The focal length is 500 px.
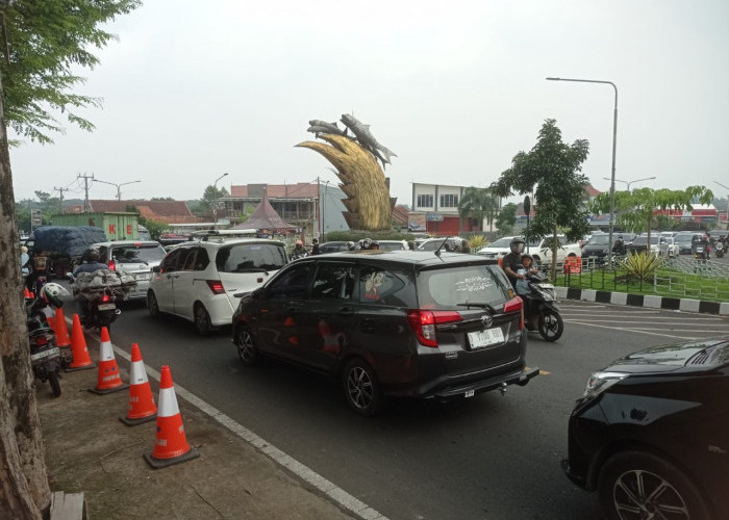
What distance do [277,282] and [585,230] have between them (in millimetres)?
12649

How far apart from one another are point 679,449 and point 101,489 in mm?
3797

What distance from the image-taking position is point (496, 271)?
5.14 m

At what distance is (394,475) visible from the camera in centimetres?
388

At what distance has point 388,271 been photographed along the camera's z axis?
15.9 feet

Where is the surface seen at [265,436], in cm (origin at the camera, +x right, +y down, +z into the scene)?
(-92, 163, 463)

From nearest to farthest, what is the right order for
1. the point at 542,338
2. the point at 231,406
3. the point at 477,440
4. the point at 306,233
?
the point at 477,440
the point at 231,406
the point at 542,338
the point at 306,233

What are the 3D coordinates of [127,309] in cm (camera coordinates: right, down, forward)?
(-565, 118, 1198)

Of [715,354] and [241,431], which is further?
[241,431]

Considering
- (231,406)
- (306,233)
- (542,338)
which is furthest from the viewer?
(306,233)

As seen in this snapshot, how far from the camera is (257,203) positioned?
6744 cm

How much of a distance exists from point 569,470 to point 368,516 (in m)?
1.34

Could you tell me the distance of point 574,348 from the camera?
7.82m

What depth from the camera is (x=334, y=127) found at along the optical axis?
116ft

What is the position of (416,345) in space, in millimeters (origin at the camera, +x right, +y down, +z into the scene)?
(446, 743, 4344)

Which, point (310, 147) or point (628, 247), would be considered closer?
point (628, 247)

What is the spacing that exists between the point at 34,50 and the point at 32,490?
8.21 metres

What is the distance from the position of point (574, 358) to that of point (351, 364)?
387 cm

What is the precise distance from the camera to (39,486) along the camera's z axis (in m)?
2.97

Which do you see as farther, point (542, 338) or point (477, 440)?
point (542, 338)

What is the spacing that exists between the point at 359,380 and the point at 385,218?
31.1 meters

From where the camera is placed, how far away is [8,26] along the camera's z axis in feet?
25.3

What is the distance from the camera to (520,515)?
3.33m
